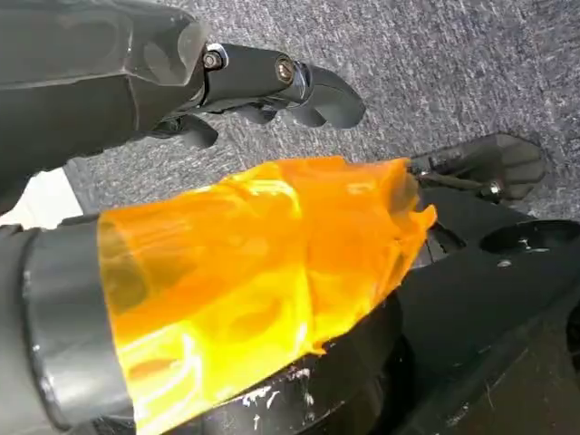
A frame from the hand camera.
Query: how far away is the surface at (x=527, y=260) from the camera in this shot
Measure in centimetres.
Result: 19.6 cm
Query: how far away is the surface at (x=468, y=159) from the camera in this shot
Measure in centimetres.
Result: 55.9 cm
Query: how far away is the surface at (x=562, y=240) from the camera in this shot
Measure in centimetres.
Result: 21.7 cm
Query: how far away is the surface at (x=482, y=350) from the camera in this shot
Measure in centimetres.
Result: 13.8 cm
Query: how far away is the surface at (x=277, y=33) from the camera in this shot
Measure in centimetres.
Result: 65.2 cm
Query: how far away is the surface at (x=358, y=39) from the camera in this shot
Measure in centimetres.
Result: 59.9 cm
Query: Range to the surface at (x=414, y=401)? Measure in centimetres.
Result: 12.3 cm
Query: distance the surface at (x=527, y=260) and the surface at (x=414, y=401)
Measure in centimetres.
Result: 11.2 cm
